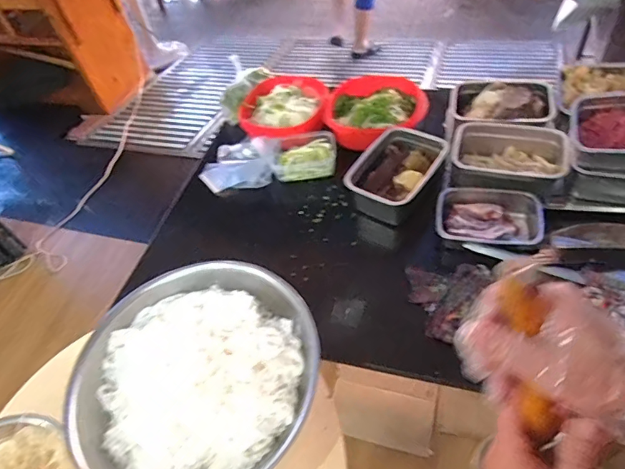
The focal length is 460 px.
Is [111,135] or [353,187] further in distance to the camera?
[111,135]

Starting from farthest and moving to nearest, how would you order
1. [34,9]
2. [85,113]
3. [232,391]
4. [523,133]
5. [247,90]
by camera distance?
[85,113] → [34,9] → [247,90] → [523,133] → [232,391]

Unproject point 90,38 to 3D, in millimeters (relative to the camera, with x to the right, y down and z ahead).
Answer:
(-1099, -966, 2253)

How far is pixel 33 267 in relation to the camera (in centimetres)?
183.4

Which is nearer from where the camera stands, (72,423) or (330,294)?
(72,423)

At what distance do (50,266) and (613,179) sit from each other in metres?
1.908

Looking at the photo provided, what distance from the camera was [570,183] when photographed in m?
0.879

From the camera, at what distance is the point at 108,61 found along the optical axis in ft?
7.836

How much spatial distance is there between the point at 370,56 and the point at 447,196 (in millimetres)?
2042

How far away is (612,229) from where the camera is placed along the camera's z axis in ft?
2.702

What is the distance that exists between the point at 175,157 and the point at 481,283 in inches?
69.36

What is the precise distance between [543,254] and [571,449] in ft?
1.597

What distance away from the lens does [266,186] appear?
3.556 ft

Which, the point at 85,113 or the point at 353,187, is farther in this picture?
the point at 85,113

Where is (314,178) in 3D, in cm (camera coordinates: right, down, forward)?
(0.5, -12.9, 104.3)

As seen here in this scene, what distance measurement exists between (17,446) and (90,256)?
4.421 ft

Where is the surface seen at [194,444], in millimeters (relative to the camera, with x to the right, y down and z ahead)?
(-157, 281, 610)

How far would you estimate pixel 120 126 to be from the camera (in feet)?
7.641

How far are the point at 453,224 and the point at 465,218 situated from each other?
2.6 centimetres

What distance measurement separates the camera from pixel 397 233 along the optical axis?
0.957 metres

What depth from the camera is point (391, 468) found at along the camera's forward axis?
127.2cm

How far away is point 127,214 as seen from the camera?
2.240m

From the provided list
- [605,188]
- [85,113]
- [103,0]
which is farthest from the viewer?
[85,113]
